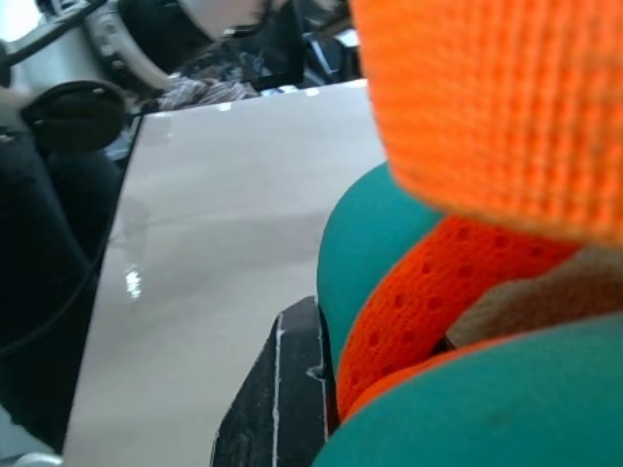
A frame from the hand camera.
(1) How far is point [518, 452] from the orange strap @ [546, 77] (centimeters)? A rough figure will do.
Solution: 3 cm
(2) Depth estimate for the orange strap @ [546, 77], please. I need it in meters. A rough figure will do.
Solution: 0.04 m
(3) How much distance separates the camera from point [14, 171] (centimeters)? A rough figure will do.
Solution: 59 cm
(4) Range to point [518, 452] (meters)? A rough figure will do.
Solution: 0.04 m
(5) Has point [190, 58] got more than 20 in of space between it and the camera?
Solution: no
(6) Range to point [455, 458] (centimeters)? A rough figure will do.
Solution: 5 cm
